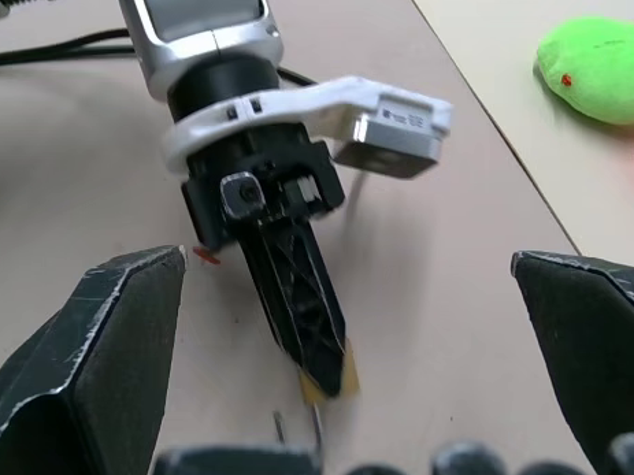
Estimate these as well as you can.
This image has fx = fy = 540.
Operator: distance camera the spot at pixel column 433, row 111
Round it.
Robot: 23 cm
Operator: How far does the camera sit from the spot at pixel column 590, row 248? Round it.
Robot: 33 cm
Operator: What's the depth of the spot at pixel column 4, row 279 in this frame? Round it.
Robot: 24 cm
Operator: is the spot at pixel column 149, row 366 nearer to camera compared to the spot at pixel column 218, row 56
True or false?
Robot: true
